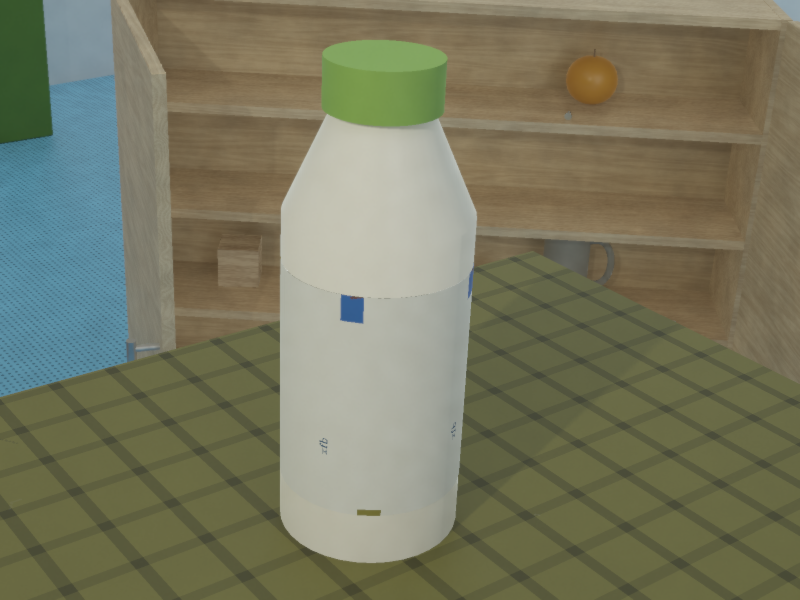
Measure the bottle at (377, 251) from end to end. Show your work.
Real size ~ 13.5 cm
Edge pixels: (371, 562), (382, 40)
Size in the image = sqrt((382 - 371)**2 + (562 - 40)**2) = 522 px
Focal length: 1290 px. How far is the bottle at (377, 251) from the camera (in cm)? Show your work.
Depth = focal length * real size / size in the image = 1290 * 13.5 / 522 = 33.4 cm
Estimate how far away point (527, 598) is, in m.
0.330
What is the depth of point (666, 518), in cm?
36.6
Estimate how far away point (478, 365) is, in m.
0.445
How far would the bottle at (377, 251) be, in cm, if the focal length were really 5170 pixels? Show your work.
Depth = focal length * real size / size in the image = 5170 * 13.5 / 522 = 133.7 cm
